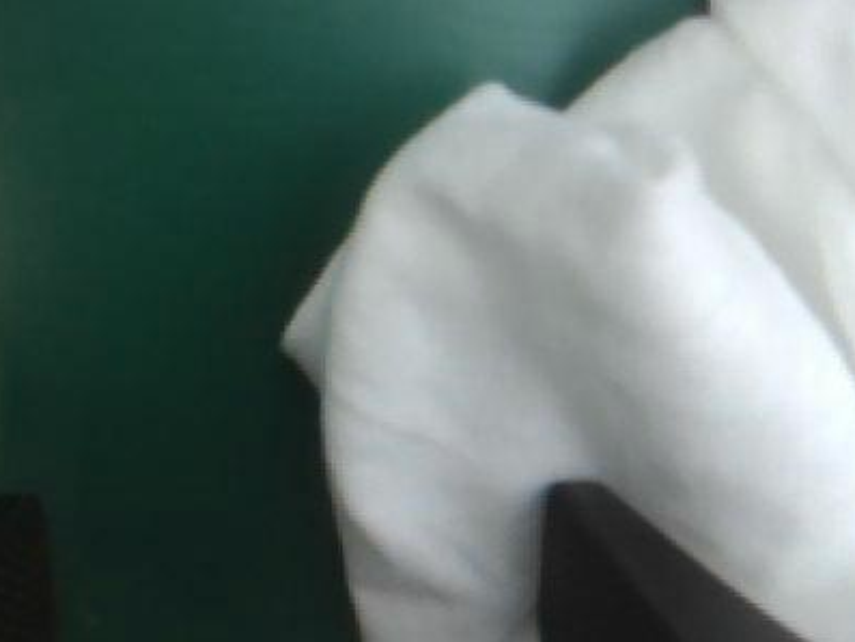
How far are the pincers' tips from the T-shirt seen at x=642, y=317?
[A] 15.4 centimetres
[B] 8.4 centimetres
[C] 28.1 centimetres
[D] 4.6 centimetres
D

